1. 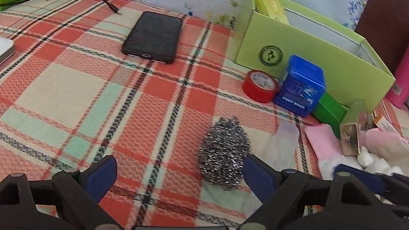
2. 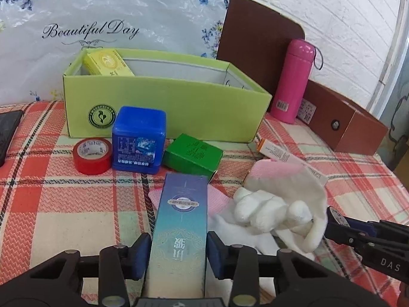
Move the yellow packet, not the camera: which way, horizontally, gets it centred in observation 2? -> right
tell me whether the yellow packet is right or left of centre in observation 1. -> right
